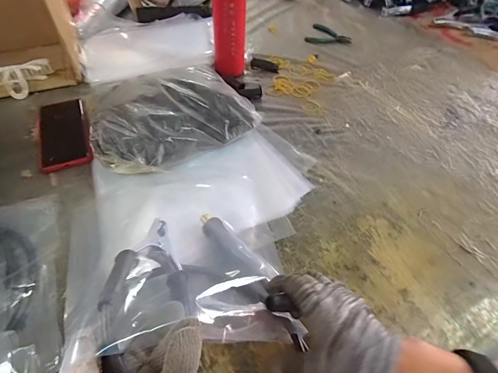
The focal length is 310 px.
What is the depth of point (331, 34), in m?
0.81
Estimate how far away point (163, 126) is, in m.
0.50
